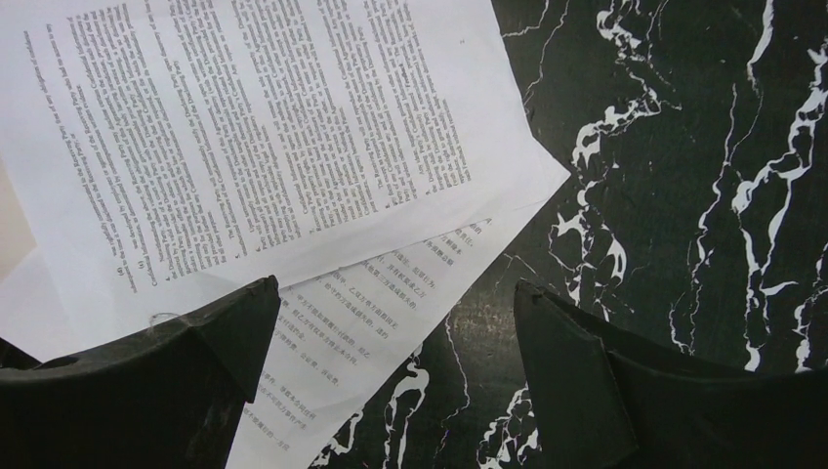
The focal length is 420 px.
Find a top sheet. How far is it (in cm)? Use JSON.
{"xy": [248, 139], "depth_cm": 25.4}
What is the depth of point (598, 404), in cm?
8.2
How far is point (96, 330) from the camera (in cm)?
25.9
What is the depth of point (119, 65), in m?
0.245
